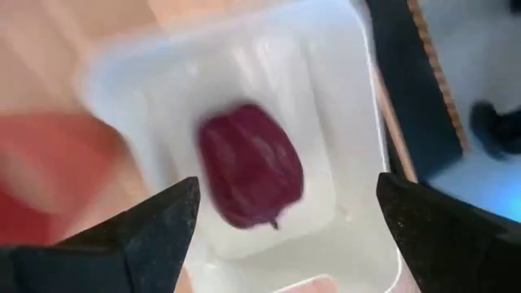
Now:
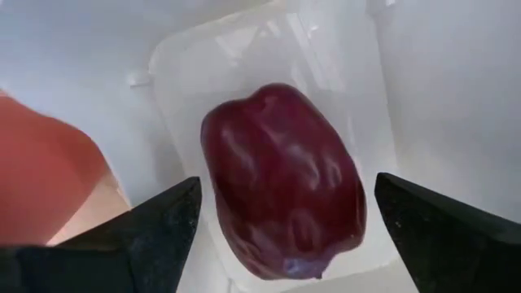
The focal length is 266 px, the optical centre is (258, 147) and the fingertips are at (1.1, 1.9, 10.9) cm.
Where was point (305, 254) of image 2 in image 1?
[267, 206]
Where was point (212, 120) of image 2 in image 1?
[208, 125]
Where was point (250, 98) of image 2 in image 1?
[232, 112]
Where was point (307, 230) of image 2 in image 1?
[268, 191]
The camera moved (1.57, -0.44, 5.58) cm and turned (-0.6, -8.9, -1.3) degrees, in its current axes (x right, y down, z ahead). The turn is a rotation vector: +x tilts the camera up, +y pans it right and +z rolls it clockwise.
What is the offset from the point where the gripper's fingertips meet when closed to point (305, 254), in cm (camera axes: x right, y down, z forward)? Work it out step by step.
In image 1: (267, 206)
Lens distortion: small
With the camera's turn undone = (267, 206) rotated by (0.6, 8.9, 1.3) degrees = (308, 205)
Disparity in y = 205 - 254 = -49 px
Pixels from centre = 205 - 147 = 58 px
Depth = (focal length * move down - pixels from centre * move ahead) / disparity = (266 * (-0.44) - 58 * 5.58) / (-49) = (-117.04 - 323.64) / (-49) = -440.68 / (-49) = 9.0 cm
Right of the camera = (x - centre x) * depth / focal length = (305 - 258) * 9.0 / 266 = 1.6 cm
Down from the camera = (y - centre y) * depth / focal length = (254 - 147) * 9.0 / 266 = 3.6 cm
From the fingertips = (right, down, depth) - fingertips = (1.6, 3.6, 9.0) - (1.1, 1.9, 10.9) = (0.5, 1.7, -1.9) cm
Would closing now pinch that exact spot? maybe
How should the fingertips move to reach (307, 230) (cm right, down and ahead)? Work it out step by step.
In image 1: (268, 191)
Lens distortion: small
With the camera's turn undone = (268, 191) rotated by (0.6, 8.9, 1.3) degrees = (309, 190)
Disparity in y = 190 - 230 = -40 px
Pixels from centre = 190 - 147 = 43 px
Depth = (focal length * move down - pixels from centre * move ahead) / disparity = (266 * (-0.44) - 43 * 5.58) / (-40) = (-117.04 - 239.94) / (-40) = -356.98 / (-40) = 8.9 cm
Right of the camera = (x - centre x) * depth / focal length = (307 - 258) * 8.9 / 266 = 1.6 cm
Down from the camera = (y - centre y) * depth / focal length = (230 - 147) * 8.9 / 266 = 2.8 cm
From the fingertips = (right, down, depth) - fingertips = (1.6, 2.8, 8.9) - (1.1, 1.9, 10.9) = (0.5, 0.9, -2.0) cm
Would closing now pinch that exact spot? yes
